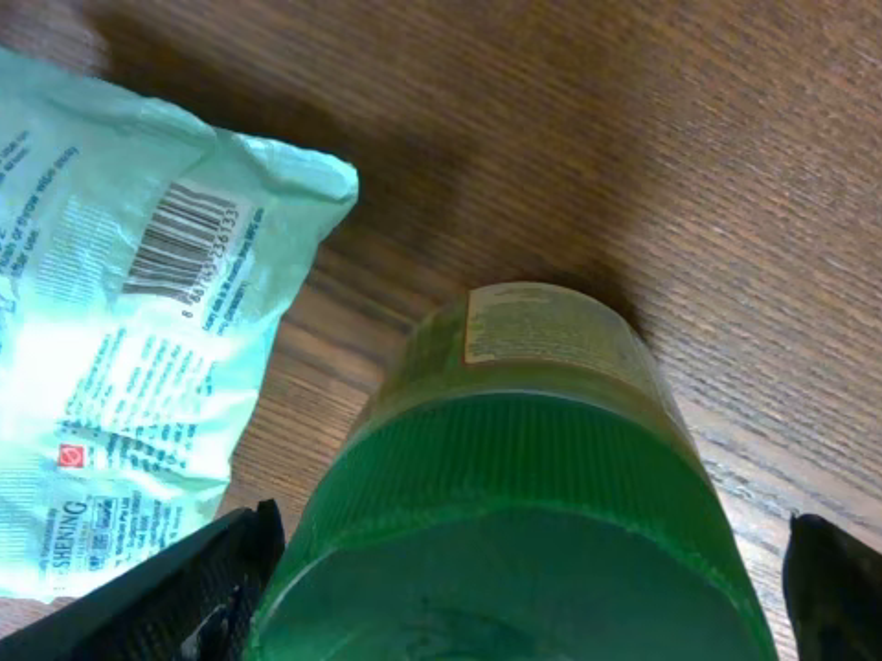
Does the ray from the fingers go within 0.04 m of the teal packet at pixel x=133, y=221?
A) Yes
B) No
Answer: B) No
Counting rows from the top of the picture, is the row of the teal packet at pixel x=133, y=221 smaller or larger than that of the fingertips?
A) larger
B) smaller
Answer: B) smaller
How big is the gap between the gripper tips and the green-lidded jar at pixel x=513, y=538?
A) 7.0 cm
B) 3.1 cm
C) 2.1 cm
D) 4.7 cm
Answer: B) 3.1 cm
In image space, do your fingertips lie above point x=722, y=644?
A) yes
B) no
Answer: A) yes
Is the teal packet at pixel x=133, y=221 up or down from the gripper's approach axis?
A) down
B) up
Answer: B) up
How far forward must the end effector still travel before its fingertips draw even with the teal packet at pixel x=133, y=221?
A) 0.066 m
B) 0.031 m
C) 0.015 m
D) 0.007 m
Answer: B) 0.031 m
